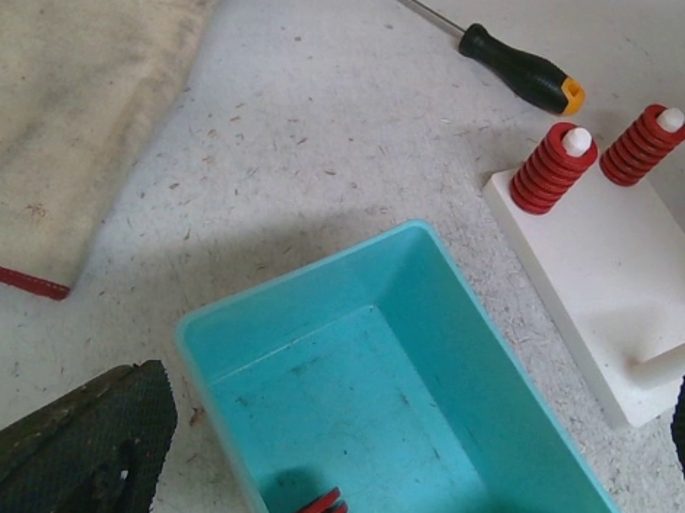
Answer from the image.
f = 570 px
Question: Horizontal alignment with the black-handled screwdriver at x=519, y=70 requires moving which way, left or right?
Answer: I'm going with right.

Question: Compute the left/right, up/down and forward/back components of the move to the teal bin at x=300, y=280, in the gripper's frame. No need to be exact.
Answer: Move the gripper 0.05 metres to the left, 0.05 metres down and 0.11 metres forward.

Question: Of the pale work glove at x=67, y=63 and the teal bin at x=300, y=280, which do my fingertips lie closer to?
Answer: The teal bin is closer.

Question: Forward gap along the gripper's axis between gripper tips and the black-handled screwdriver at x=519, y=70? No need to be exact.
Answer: 0.33 metres more.

